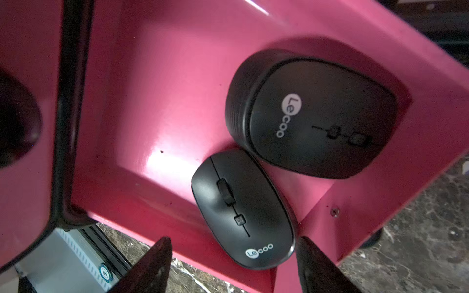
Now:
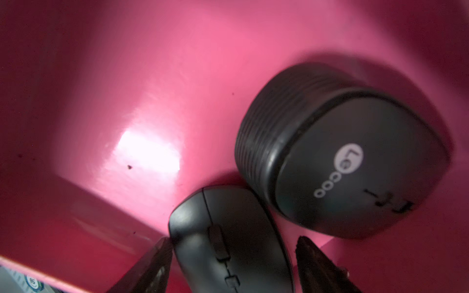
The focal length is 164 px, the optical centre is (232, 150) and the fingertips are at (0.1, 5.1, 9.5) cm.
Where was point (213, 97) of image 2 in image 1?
[208, 90]
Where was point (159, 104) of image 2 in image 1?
[174, 103]
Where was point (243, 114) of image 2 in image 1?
[226, 95]
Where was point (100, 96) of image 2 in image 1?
[139, 106]
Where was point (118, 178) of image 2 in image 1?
[155, 161]
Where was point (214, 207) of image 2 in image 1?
[219, 166]
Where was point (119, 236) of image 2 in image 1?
[162, 206]
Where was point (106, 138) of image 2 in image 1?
[145, 134]
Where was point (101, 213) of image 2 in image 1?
[148, 190]
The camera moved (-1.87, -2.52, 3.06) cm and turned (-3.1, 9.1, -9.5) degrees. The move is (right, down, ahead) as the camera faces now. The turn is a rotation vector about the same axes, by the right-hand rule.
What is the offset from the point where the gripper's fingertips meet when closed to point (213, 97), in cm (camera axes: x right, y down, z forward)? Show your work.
Match in image 1: (208, 90)
Lens distortion: small, but non-square pixels can throw off triangulation
Estimated depth: about 7.7 cm
Right of the camera: about -0.9 cm
Down from the camera: about -2.3 cm
From the fingertips = (right, down, depth) - fingertips = (-0.9, -2.3, 7.7) - (0.1, 5.1, 9.5) = (-1.0, -7.4, -1.8) cm
Between the fingers? no
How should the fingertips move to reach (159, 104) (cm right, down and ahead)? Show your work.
Match in image 1: (174, 103)
Lens distortion: small, but non-square pixels can throw off triangulation
Estimated depth: about 7.8 cm
Right of the camera = (x - centre x) * depth / focal length = (159 - 232) * 7.8 / 164 = -3.5 cm
Down from the camera = (y - centre y) * depth / focal length = (104 - 150) * 7.8 / 164 = -2.2 cm
From the fingertips = (right, down, depth) - fingertips = (-3.5, -2.2, 7.8) - (0.1, 5.1, 9.5) = (-3.6, -7.3, -1.7) cm
Between the fingers? no
